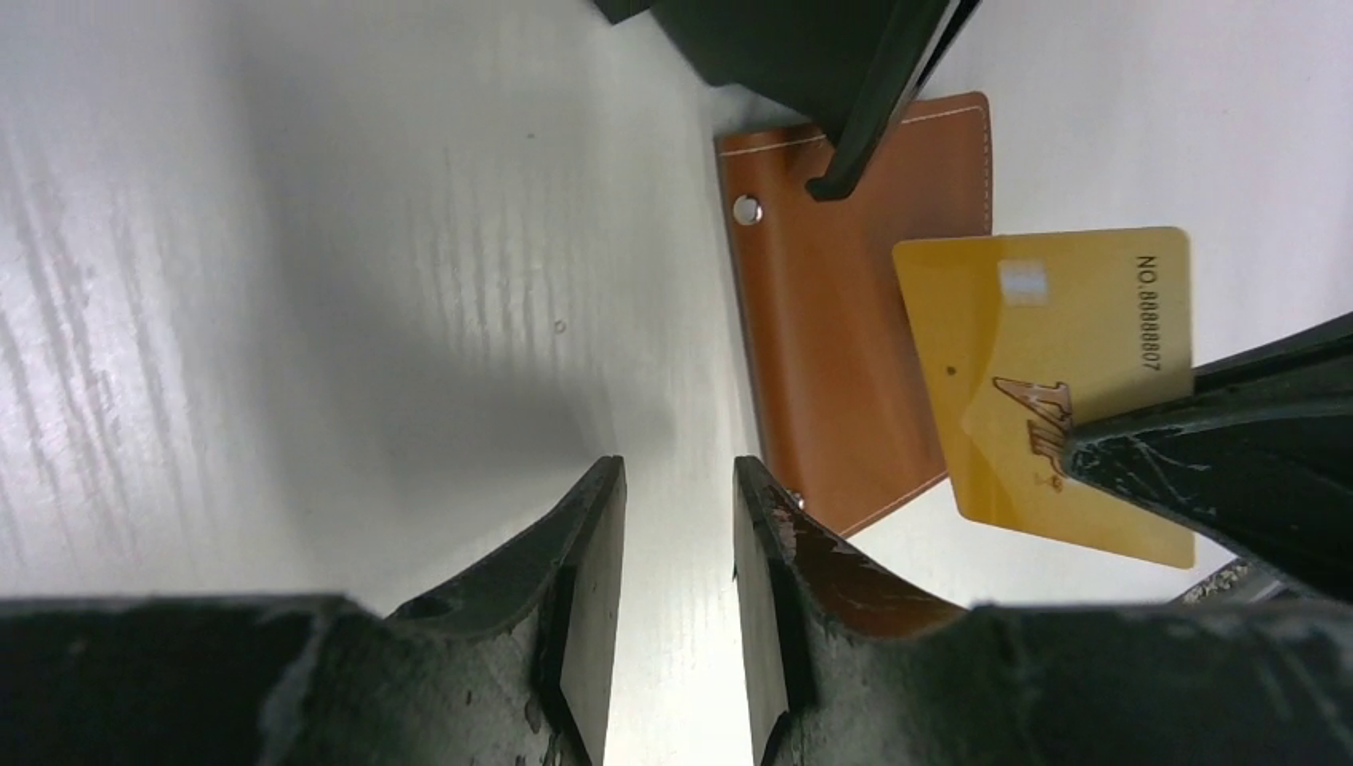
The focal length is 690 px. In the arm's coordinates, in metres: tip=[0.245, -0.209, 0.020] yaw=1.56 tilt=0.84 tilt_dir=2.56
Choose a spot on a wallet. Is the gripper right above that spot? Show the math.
Wallet: pixel (838, 383)
Spot straight below the gripper: (651, 456)
Gap right in the image ≈ 0.046 m
Gap up in the image ≈ 0.014 m
Image right, in the arm's axes = (cos(yaw), sin(yaw)) = (cos(1.56), sin(1.56)) = (0.011, 1.000)
Image up, in the arm's axes = (-sin(yaw), cos(yaw)) = (-1.000, 0.011)
Move = gap right × image right + gap up × image up = 0.046 × (0.011, 1.000) + 0.014 × (-1.000, 0.011) = (-0.013, 0.046) m
Goal = tip + move = (0.245, -0.209) + (-0.013, 0.046) = (0.232, -0.163) m
Distance to move = √((-0.013)² + 0.046²) = 0.048 m
Lined up (within 0.02 m)? 0.048 ≥ 0.02, so no
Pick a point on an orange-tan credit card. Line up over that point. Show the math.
Orange-tan credit card: pixel (1050, 311)
Spot straight below the gripper: (651, 456)
Gap right in the image ≈ 0.059 m
Gap up in the image ≈ 0.035 m
Image right, in the arm's axes = (cos(yaw), sin(yaw)) = (cos(1.56), sin(1.56)) = (0.011, 1.000)
Image up, in the arm's axes = (-sin(yaw), cos(yaw)) = (-1.000, 0.011)
Move = gap right × image right + gap up × image up = 0.059 × (0.011, 1.000) + 0.035 × (-1.000, 0.011) = (-0.034, 0.059) m
Goal = tip + move = (0.245, -0.209) + (-0.034, 0.059) = (0.211, -0.150) m
Distance to move = √((-0.034)² + 0.059²) = 0.068 m
Lined up before the move (within 0.02 m)? 0.068 ≥ 0.02, so no
